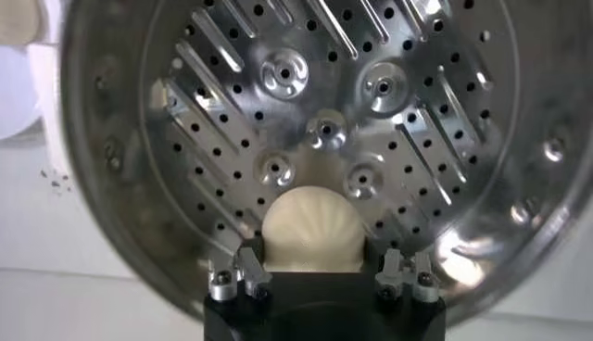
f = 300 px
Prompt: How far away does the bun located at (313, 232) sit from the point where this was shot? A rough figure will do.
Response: about 9 in

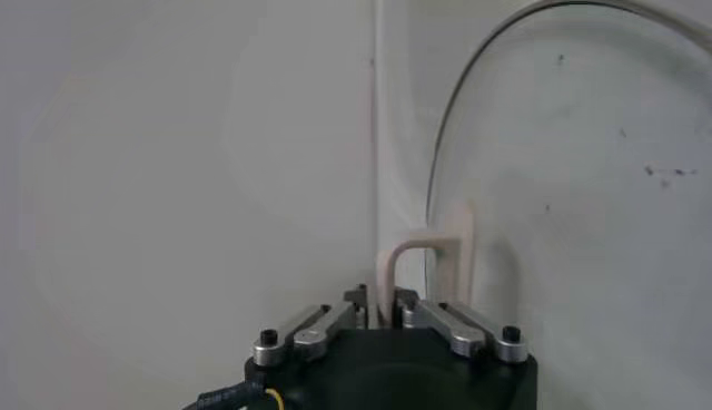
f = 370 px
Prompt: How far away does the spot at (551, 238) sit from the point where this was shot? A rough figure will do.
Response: about 7 in

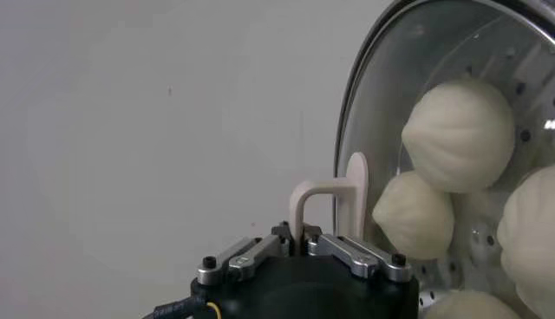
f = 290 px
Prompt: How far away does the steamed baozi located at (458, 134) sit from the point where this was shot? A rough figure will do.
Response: about 7 in

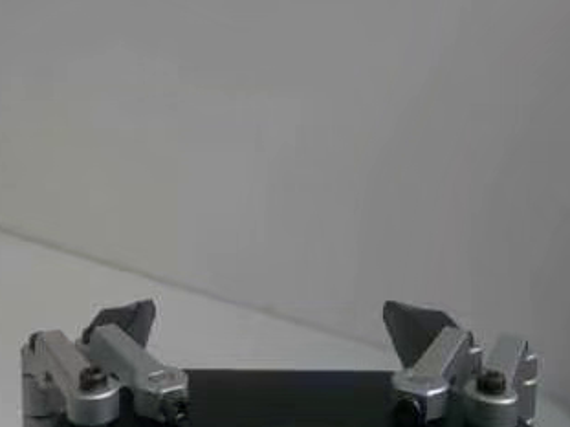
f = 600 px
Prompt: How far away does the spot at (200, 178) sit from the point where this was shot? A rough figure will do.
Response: about 21 in

